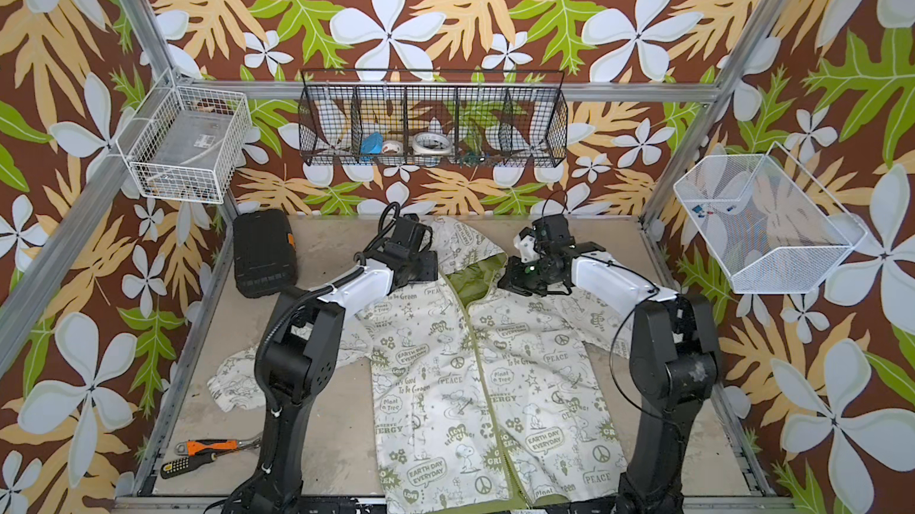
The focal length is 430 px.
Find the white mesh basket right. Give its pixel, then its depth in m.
(748, 207), 0.892 m
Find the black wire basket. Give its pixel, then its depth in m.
(462, 118), 0.995 m
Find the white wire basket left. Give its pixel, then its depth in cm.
(185, 141), 87.3 cm
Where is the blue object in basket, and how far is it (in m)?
(372, 144), 0.940 m
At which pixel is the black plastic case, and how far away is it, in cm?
(263, 241), 110.6 cm
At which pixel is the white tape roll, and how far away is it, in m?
(424, 143), 1.007 m
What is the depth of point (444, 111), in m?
0.980
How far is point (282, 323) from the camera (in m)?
0.510
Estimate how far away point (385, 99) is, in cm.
95.1
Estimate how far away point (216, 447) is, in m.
0.831
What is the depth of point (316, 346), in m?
0.562
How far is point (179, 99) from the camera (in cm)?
93.4
